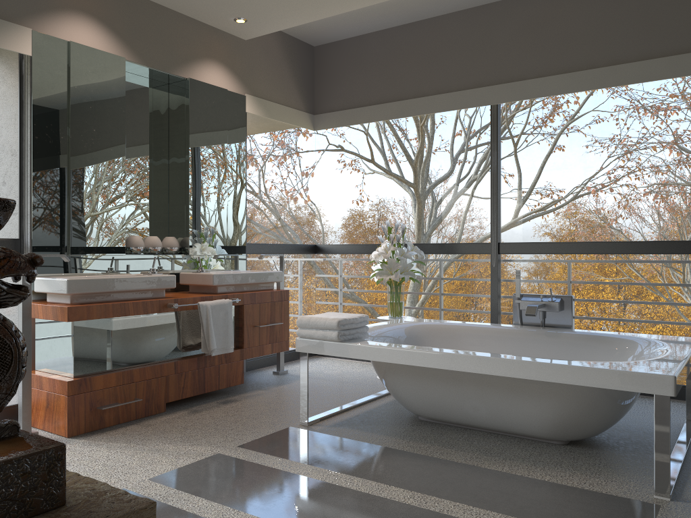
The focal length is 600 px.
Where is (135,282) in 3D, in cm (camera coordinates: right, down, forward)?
(-128, 18, 363)

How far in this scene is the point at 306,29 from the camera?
535 cm

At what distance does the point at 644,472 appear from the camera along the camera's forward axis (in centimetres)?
272

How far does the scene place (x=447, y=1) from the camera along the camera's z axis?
4.76m

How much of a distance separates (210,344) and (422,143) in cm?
1255

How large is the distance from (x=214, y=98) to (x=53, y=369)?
236 centimetres

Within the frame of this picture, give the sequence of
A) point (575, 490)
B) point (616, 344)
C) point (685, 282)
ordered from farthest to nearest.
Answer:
point (685, 282), point (616, 344), point (575, 490)

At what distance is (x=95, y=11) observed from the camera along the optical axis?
3876 millimetres

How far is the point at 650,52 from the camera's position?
4136 mm

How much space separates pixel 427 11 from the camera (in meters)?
4.95

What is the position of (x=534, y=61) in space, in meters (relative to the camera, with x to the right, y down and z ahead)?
(1.45, -1.47, 4.59)

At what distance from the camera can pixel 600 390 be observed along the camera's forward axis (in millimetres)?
2834

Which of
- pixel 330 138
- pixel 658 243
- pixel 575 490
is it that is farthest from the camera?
pixel 330 138

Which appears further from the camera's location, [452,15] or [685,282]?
[685,282]

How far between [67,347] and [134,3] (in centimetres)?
238

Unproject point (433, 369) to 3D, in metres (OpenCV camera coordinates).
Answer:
(0.48, 0.63, 3.23)

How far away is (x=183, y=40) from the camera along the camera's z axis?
14.7 feet

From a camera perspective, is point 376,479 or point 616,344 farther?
point 616,344

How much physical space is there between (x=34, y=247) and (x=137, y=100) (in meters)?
1.41

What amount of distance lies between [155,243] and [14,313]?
3.65 m

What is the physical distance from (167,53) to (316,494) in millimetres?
3305

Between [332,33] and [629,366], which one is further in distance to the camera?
[332,33]

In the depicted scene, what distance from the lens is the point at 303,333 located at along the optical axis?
344cm
